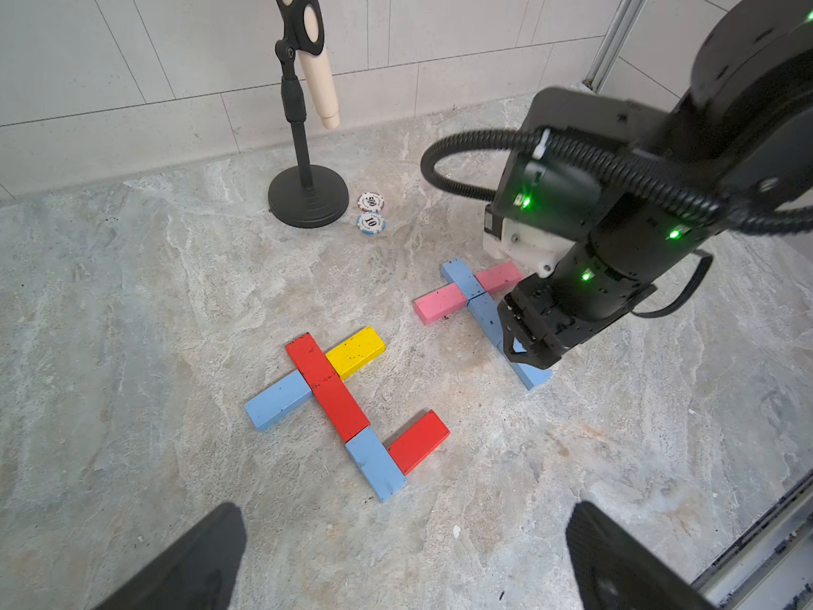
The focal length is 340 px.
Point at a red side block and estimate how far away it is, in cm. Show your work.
Pixel: (419, 440)
Edges: (395, 461), (440, 420)
Apparent span = √((440 - 395)² + (461 - 420)²) = 61 px
Actual span ≈ 5.8 cm
Depth = focal length × actual span / apparent span = 340 × 5.8 / 61 = 32.3 cm
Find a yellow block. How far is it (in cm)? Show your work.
Pixel: (356, 352)
Edges: (333, 367), (379, 336)
Apparent span = √((379 - 333)² + (367 - 336)²) = 55 px
Actual span ≈ 5.8 cm
Depth = focal length × actual span / apparent span = 340 × 5.8 / 55 = 35.9 cm
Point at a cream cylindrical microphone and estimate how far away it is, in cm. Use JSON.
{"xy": [320, 90], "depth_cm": 41.6}
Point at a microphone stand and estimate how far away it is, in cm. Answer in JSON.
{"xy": [308, 204], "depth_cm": 47.8}
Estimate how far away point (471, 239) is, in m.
0.495
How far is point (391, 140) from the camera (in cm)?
59.4
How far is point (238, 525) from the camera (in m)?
0.091
